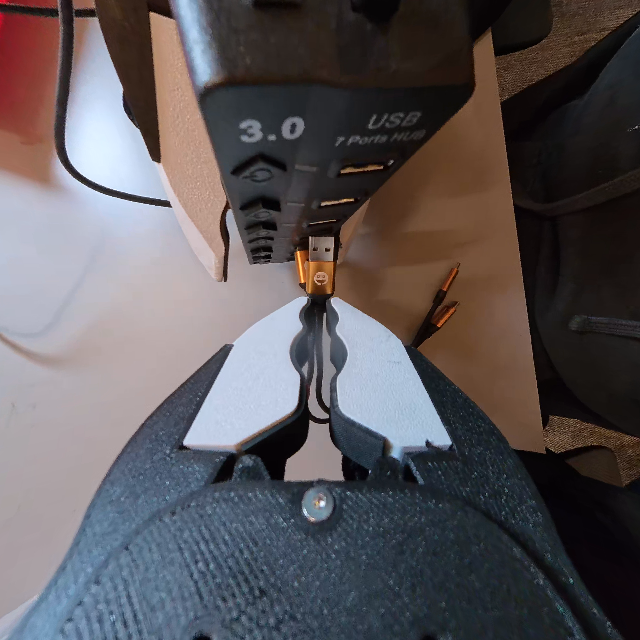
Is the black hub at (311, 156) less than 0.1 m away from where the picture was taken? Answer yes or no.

yes

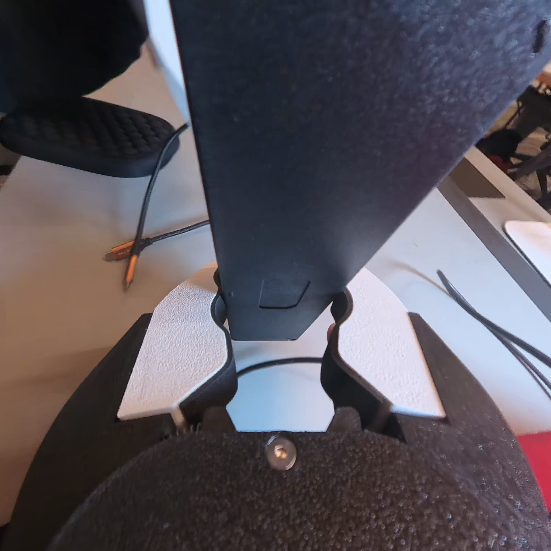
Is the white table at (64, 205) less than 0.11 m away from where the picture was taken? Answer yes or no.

no

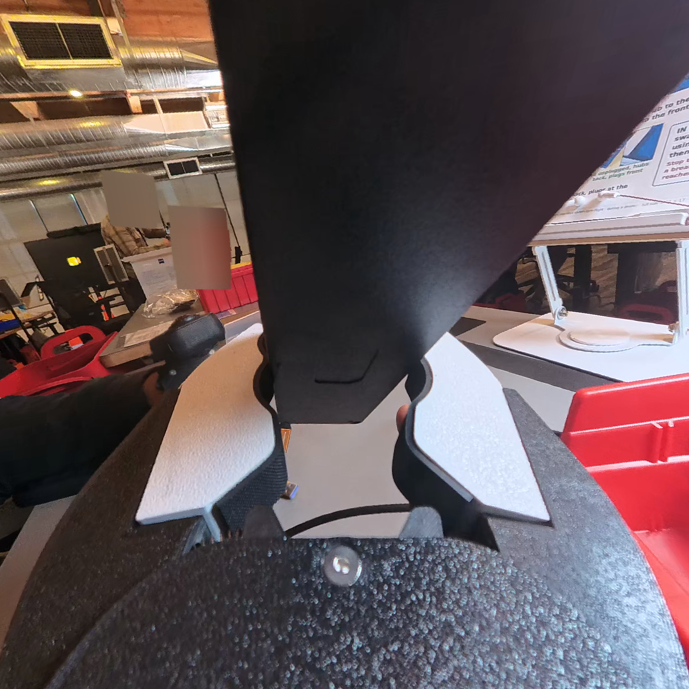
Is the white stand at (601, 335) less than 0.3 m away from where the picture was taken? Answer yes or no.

no

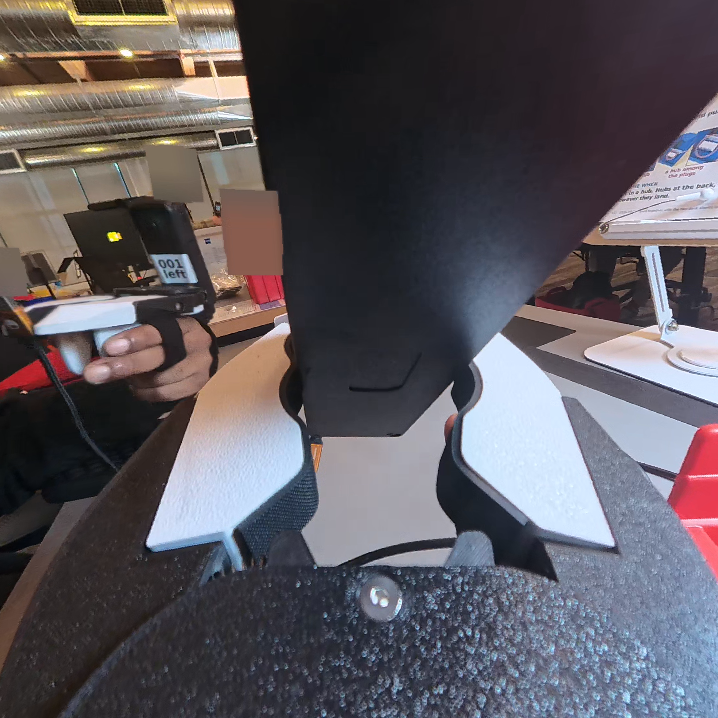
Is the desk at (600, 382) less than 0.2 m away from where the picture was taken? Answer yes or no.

no

